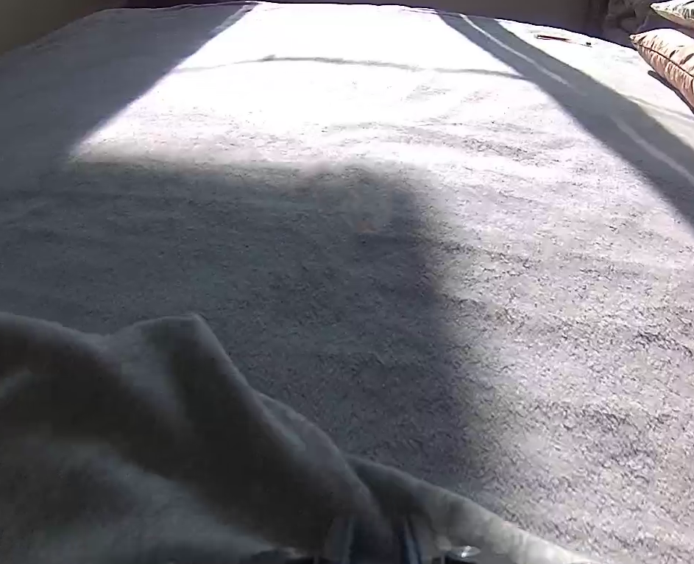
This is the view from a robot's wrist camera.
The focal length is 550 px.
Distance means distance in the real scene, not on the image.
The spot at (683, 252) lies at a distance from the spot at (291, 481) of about 30.3 cm.
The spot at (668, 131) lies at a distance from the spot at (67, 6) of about 228.6 cm.
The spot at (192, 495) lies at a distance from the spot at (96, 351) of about 6.1 cm.
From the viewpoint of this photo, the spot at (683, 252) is 31.4 cm away.
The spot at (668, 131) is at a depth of 56.1 cm.
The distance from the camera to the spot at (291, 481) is 14.3 cm.
